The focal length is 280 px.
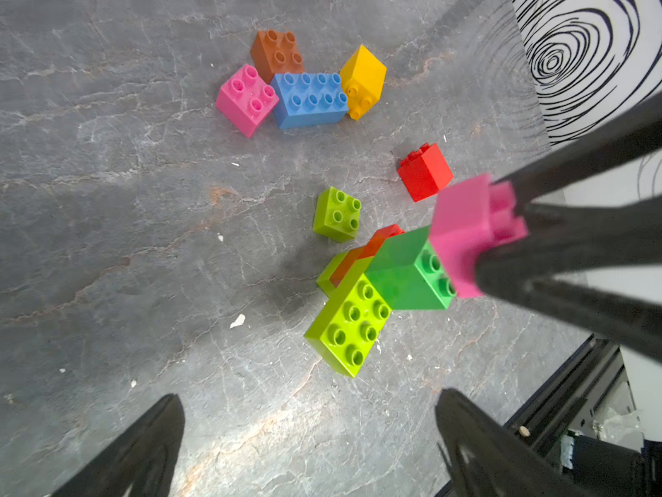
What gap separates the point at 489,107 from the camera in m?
0.445

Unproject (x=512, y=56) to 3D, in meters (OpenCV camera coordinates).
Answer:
(0.319, -0.320, 0.530)

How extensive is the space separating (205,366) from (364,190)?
0.191m

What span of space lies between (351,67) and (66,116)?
0.698 ft

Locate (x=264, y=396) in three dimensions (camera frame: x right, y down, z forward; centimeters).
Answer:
(-4.6, 9.3, 18.4)

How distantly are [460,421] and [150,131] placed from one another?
8.27 inches

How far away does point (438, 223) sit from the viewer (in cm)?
10.9

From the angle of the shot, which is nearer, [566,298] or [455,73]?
[566,298]

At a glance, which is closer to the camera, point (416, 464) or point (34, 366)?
point (34, 366)

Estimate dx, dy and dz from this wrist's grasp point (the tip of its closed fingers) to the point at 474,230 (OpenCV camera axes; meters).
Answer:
(0.056, -0.056, 0.003)

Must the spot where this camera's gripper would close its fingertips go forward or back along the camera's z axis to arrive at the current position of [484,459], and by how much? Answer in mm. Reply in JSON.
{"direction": "back", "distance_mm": 20}

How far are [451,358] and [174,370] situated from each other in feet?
0.856

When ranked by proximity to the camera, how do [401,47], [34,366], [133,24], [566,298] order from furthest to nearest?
1. [401,47]
2. [133,24]
3. [34,366]
4. [566,298]

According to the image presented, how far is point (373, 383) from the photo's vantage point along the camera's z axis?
0.781 feet

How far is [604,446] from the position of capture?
36.0cm

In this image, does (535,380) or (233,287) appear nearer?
(233,287)

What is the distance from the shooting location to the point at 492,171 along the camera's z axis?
0.418m

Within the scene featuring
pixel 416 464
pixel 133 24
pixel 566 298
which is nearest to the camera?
pixel 566 298

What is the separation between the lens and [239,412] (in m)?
0.173

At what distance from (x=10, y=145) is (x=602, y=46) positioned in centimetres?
81.0

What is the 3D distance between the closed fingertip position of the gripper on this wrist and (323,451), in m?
0.138

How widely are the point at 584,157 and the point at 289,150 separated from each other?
0.588 ft

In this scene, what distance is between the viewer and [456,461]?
0.088m

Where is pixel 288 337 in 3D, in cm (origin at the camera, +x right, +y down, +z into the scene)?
(-3.2, 6.1, 20.1)

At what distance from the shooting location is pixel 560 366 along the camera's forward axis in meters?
0.439

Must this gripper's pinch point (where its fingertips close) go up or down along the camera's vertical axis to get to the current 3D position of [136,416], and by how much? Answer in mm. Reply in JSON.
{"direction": "down", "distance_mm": 35}

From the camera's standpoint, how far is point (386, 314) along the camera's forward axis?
17.5cm
